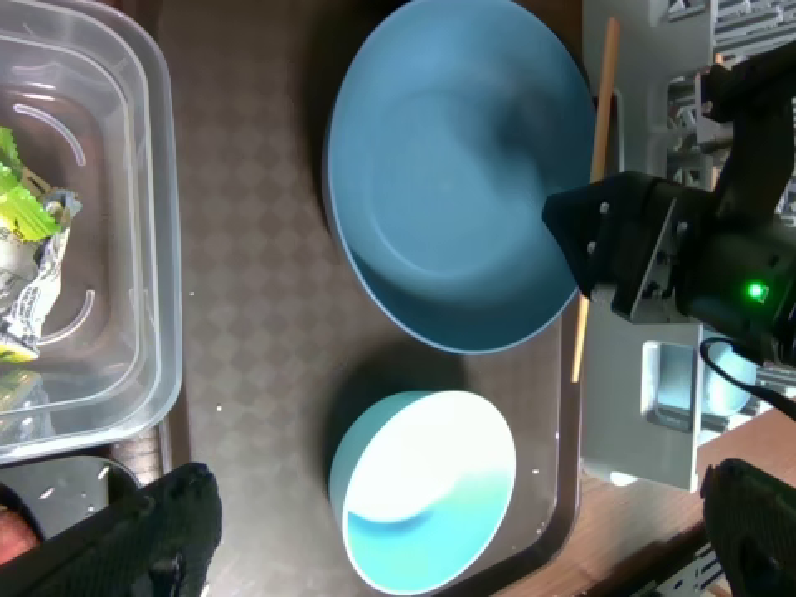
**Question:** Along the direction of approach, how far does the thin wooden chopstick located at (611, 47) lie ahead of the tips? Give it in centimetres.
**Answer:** 31.0

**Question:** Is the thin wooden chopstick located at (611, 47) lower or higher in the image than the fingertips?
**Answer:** higher

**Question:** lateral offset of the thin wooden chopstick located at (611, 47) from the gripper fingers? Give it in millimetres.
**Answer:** 98 right

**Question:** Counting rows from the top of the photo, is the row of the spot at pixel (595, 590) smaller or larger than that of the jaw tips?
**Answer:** larger

